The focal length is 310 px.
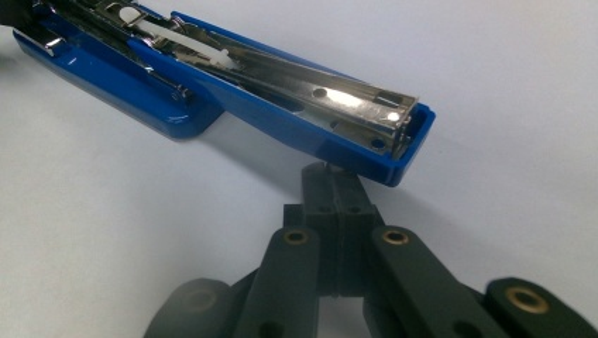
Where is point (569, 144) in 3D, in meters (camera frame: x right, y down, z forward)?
(0.111, -0.010, 0.125)

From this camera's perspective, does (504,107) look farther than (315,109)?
Yes

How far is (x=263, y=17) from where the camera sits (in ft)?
0.581

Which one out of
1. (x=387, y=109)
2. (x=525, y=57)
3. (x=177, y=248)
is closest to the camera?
(x=387, y=109)

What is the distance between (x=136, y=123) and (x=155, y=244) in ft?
0.198

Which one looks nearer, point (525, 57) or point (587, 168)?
point (587, 168)

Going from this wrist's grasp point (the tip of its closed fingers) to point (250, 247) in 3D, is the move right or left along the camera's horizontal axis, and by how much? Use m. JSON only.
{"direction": "left", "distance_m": 0.026}

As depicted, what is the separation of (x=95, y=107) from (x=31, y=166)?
0.036 meters

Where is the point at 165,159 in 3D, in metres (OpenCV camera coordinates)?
(-0.055, -0.004, 0.127)

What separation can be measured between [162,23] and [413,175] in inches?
4.65

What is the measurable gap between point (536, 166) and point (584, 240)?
30 millimetres

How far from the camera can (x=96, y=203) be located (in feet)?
0.384

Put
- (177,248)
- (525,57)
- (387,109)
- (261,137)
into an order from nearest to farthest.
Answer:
(387,109)
(177,248)
(261,137)
(525,57)

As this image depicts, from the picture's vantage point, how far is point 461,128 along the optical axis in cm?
13.1

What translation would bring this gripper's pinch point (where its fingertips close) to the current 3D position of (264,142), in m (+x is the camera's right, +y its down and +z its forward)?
(-0.023, -0.017, 0.017)

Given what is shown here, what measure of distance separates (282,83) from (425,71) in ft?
0.285

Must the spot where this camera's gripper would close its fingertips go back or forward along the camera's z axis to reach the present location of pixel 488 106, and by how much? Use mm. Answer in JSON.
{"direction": "forward", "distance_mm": 25}

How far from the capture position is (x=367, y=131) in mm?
85

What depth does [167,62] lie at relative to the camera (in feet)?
0.367

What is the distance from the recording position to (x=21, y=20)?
15.1 cm

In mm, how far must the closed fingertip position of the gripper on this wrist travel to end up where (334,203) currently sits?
35

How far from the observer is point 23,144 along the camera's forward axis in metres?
0.133

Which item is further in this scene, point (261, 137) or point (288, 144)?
point (261, 137)

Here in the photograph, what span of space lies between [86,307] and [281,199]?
72 mm

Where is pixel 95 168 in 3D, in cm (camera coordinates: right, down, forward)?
(-8.4, 0.0, 12.6)

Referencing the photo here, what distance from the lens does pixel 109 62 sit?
141 millimetres

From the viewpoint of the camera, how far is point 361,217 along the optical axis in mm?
73
